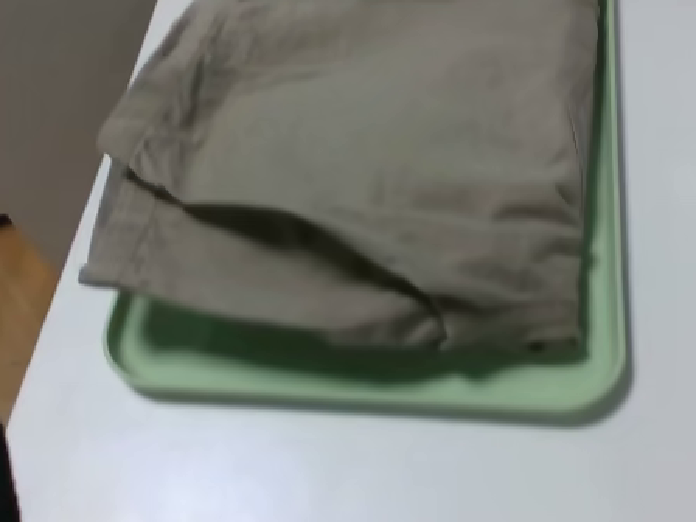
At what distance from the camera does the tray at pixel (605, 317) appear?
The depth is 46.5 centimeters.
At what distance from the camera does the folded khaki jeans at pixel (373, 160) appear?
The depth is 48.3 centimeters.
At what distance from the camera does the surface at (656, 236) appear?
The depth is 49.2 centimeters.
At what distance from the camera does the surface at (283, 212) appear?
The depth is 45.7 centimeters.
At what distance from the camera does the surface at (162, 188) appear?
The depth is 49.1 centimeters.
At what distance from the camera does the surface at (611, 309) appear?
The depth is 46.6 centimeters.
